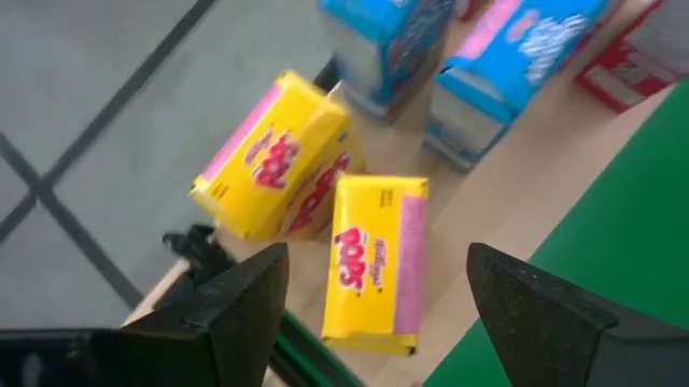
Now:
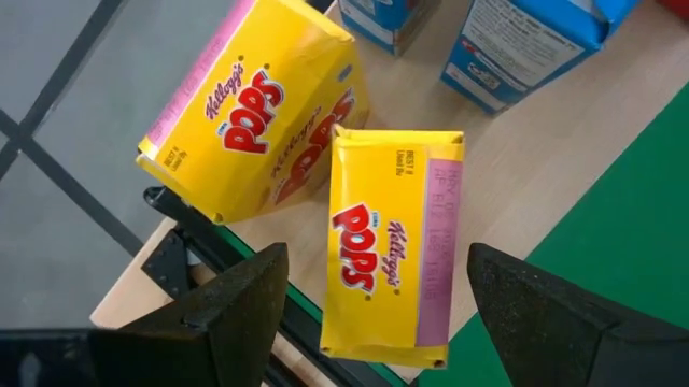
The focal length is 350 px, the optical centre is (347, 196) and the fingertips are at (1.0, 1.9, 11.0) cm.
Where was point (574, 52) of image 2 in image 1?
[498, 127]
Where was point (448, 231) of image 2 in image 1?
[417, 247]
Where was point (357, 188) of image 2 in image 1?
[353, 215]
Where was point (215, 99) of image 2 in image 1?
[252, 151]
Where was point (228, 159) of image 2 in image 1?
[258, 192]
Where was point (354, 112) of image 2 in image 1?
[352, 166]
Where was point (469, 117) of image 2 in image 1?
[448, 174]
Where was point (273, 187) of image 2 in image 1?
[286, 219]
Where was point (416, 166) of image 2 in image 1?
[394, 200]
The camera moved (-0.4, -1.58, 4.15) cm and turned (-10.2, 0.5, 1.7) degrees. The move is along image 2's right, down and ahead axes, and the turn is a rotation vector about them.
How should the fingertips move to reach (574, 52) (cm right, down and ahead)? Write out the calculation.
Same point in image 1: (498, 127)
Lens distortion: small
Corrected for the turn = (498, 127) rotated by (10.2, -0.5, -1.7) degrees = (499, 55)
Disparity in x = 499 - 574 = -75 px
Pixels from centre = 499 - 347 = 152 px
Depth = (focal length × move right - pixels from centre × move ahead) / disparity = (350 × (-0.4) - 152 × 4.15) / (-75) = (-140 - 630.8) / (-75) = -770.8 / (-75) = 10.3 cm
Right of the camera = (x - centre x) × depth / focal length = (574 - 347) × 10.3 / 350 = 6.7 cm
Down from the camera = (y - centre y) × depth / focal length = (52 - 196) × 10.3 / 350 = -4.2 cm
From the fingertips = (right, down, depth) - fingertips = (6.7, -4.2, 10.3) - (1.0, 1.9, 11.0) = (5.7, -6.1, -0.7) cm
Between the fingers? no
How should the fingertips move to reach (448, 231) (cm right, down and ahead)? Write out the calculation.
Same point in image 1: (417, 247)
Lens distortion: small
Corrected for the turn = (417, 247) rotated by (10.2, -0.5, -1.7) degrees = (414, 182)
Disparity in y = 182 - 231 = -49 px
Pixels from centre = 182 - 196 = -14 px
Depth = (focal length × move down - pixels from centre × move ahead) / disparity = (350 × (-1.58) - (-14) × 4.15) / (-49) = (-553 - (-58.1)) / (-49) = -494.9 / (-49) = 10.1 cm
Right of the camera = (x - centre x) × depth / focal length = (448 - 347) × 10.1 / 350 = 2.9 cm
Down from the camera = (y - centre y) × depth / focal length = (231 - 196) × 10.1 / 350 = 1.0 cm
From the fingertips = (right, down, depth) - fingertips = (2.9, 1.0, 10.1) - (1.0, 1.9, 11.0) = (1.9, -0.9, -0.9) cm
Between the fingers? maybe
